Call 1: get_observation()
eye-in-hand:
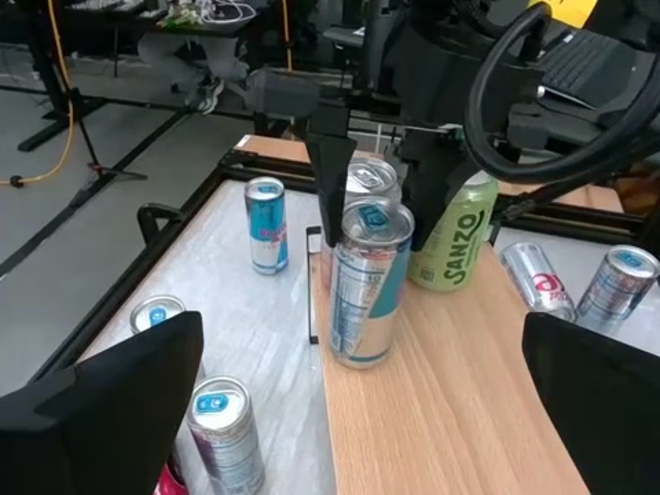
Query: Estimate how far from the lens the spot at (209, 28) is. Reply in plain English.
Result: The distance between the lens and the spot at (209, 28) is 186.2 centimeters.
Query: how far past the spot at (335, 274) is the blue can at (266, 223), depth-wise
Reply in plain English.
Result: Measured from the camera, the blue can at (266, 223) sits behind the spot at (335, 274) by 26.6 centimeters.
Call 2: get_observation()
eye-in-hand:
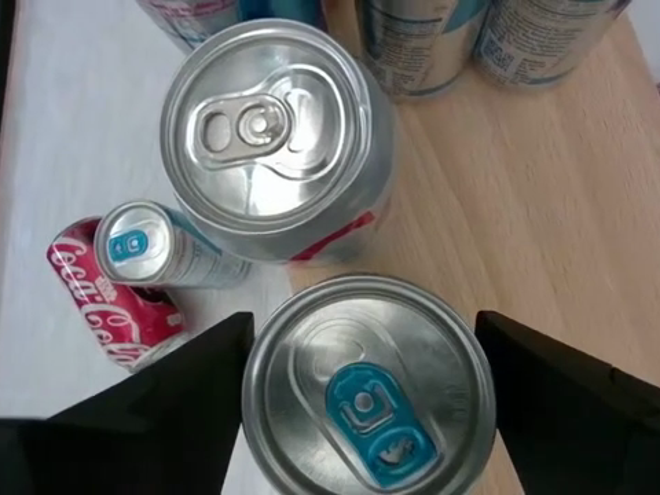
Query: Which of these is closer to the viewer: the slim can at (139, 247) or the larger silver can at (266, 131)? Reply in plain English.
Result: Of the slim can at (139, 247) and the larger silver can at (266, 131), the one in front from the camera's view is the larger silver can.
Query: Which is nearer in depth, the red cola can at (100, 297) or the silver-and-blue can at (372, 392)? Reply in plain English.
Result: Looking at the red cola can at (100, 297) and the silver-and-blue can at (372, 392), the camera sits closer to the silver-and-blue can.
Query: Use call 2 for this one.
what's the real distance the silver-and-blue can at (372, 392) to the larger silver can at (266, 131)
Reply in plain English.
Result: The distance separating the silver-and-blue can at (372, 392) and the larger silver can at (266, 131) is roughly 6.5 centimeters.
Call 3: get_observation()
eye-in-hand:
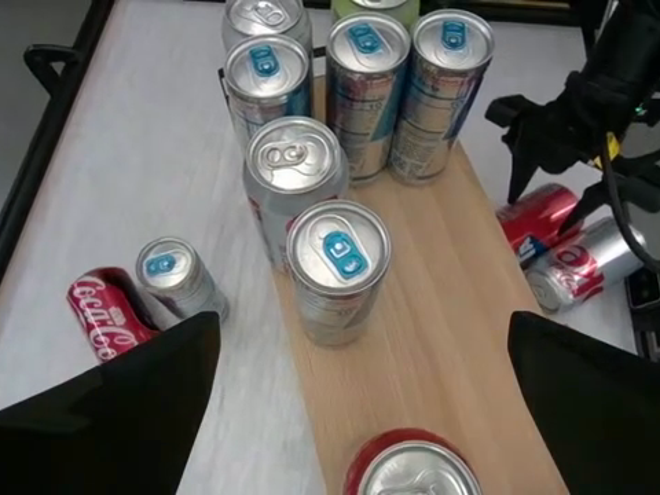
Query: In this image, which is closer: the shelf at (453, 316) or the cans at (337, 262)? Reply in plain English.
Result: In the comparison between the shelf at (453, 316) and the cans at (337, 262), the closer to the camera is the cans.
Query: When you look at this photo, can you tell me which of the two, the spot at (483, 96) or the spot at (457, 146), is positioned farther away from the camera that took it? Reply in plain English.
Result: In terms of distance to the camera, between the spot at (483, 96) and the spot at (457, 146) the larger belongs to the spot at (483, 96).
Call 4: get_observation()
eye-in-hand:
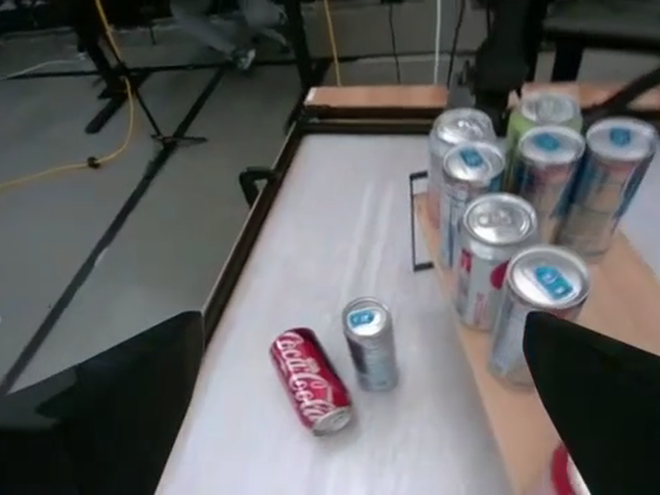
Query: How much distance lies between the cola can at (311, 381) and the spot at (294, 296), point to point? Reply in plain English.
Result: The vector from the cola can at (311, 381) to the spot at (294, 296) has a length of 18.3 centimeters.
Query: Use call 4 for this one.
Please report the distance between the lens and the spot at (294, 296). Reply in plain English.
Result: Measured from the camera, the spot at (294, 296) is 66.5 centimeters away.
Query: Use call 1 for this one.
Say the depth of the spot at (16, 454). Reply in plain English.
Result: The spot at (16, 454) has a depth from the camera of 5.1 centimeters.
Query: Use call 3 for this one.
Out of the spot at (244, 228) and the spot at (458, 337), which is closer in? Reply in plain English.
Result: Of the spot at (244, 228) and the spot at (458, 337), the camera is closer to the spot at (458, 337).
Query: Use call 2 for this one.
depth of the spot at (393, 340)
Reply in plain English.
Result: The camera sees the spot at (393, 340) at a depth of 9.1 centimeters.
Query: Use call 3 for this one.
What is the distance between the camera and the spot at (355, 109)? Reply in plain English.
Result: Seen from the camera, the spot at (355, 109) lies at a depth of 29.9 centimeters.
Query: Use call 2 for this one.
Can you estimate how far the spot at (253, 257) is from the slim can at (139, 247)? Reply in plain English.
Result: The slim can at (139, 247) and the spot at (253, 257) are 16.5 centimeters apart.
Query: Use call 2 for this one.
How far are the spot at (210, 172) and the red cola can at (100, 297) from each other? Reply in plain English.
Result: The straight-line distance between the spot at (210, 172) and the red cola can at (100, 297) is 26.7 centimeters.
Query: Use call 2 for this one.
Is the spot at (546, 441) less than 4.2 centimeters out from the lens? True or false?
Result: False.
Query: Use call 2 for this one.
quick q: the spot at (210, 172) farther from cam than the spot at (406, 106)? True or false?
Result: False.
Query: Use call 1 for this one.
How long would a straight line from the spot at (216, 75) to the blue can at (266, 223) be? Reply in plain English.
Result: Measured in 3D, the distance from the spot at (216, 75) to the blue can at (266, 223) is 249.1 centimeters.
